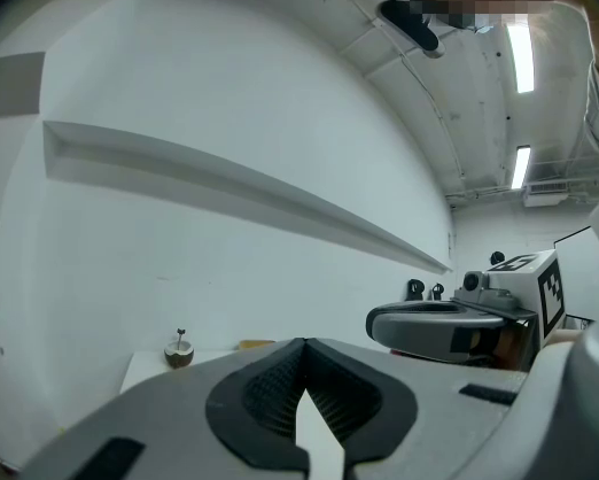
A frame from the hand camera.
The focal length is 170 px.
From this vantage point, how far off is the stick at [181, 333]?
~526 millimeters
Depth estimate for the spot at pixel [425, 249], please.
~1816 millimeters
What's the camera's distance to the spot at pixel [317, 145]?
~882 millimeters
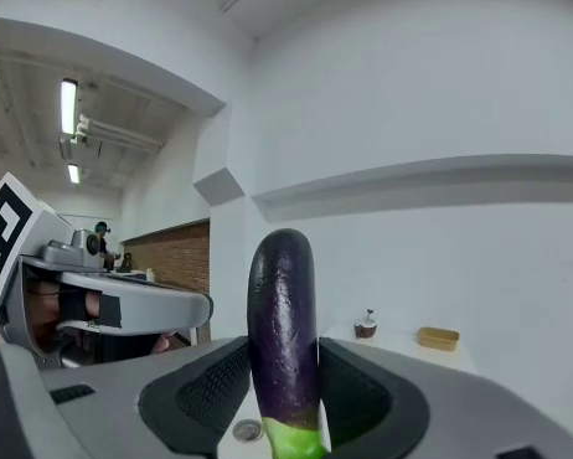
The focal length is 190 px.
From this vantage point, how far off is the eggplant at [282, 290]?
~104 millimeters
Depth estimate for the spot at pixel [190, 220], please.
~1803 millimeters
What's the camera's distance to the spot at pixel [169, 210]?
~2201 millimeters
